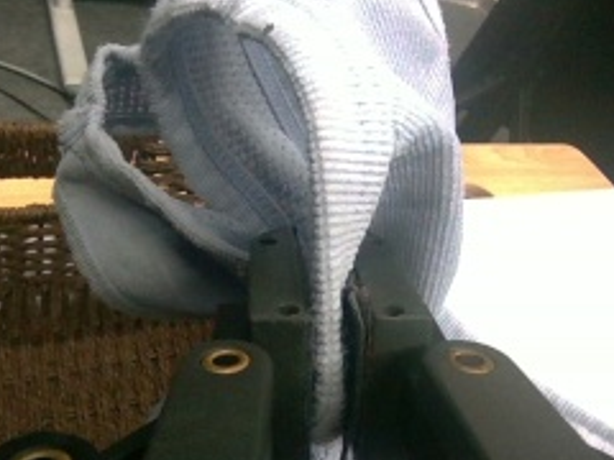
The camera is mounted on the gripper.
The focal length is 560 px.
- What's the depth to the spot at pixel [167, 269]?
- 13.1 centimetres.
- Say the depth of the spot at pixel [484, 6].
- Maybe 288.8 centimetres.
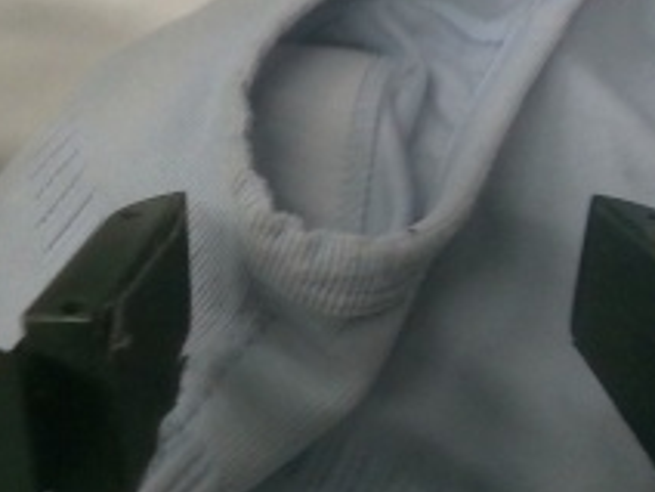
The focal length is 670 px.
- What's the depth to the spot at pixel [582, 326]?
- 10.0 centimetres.
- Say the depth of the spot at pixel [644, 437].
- Maybe 8.6 centimetres.
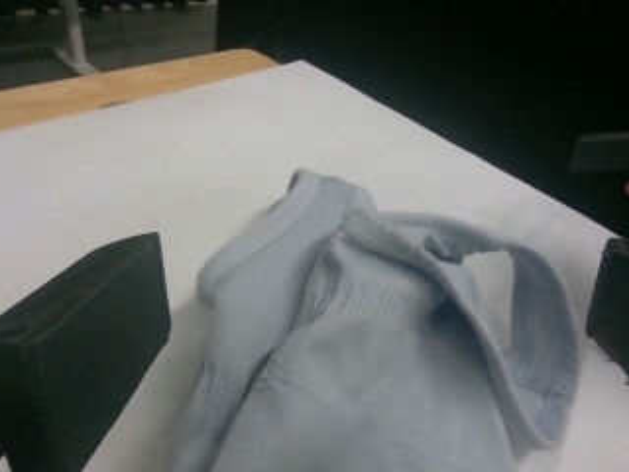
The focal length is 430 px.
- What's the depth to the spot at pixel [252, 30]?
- 139.0 centimetres.
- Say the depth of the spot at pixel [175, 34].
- Maybe 211.1 centimetres.
